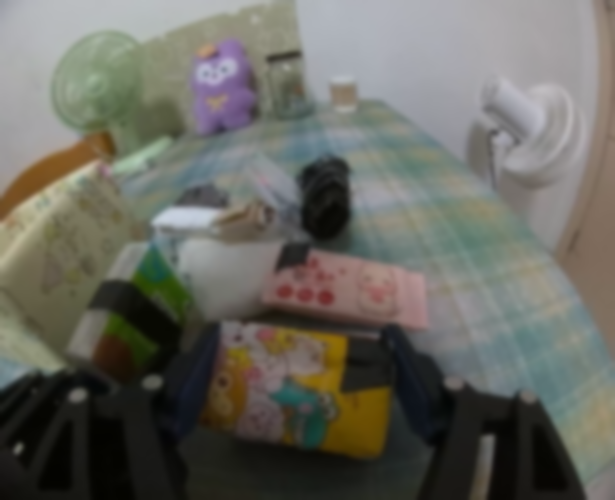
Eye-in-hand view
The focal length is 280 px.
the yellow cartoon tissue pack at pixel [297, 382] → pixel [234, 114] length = 549 millimeters
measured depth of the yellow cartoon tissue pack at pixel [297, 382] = 87 millimeters
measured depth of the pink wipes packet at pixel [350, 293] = 143 millimeters
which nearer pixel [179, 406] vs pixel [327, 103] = pixel [179, 406]
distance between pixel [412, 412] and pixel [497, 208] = 212 millimeters
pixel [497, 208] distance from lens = 206 millimeters
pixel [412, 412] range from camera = 73 millimeters
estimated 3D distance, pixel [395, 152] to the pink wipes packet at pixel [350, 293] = 240 millimeters
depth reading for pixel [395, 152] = 315 millimeters
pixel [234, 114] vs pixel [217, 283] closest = pixel [217, 283]
